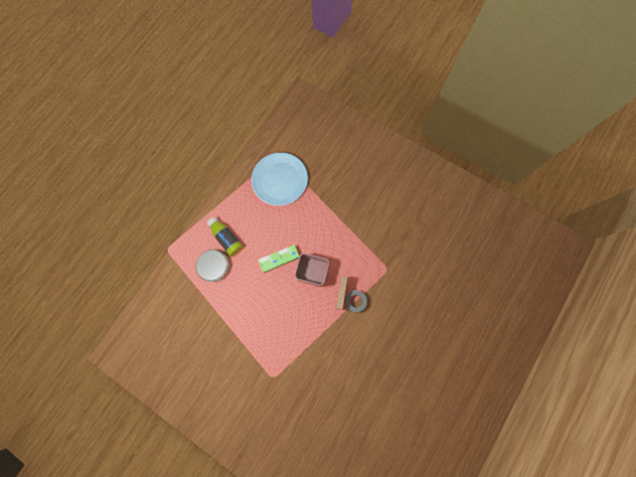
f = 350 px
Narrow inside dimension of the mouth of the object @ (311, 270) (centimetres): 6.4
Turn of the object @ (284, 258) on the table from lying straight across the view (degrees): 23
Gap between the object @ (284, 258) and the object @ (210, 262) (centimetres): 7.8
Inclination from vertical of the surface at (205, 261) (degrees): 90
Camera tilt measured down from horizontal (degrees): 77
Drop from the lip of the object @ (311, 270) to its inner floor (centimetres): 5.2
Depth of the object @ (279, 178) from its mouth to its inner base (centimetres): 1.2
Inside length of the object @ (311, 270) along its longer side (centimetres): 7.2
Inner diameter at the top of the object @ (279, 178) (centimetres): 14.9
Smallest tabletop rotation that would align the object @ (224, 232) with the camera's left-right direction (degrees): 49
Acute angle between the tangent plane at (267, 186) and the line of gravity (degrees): 89
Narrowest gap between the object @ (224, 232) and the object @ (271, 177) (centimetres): 11.6
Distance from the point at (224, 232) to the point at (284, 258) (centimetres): 17.3
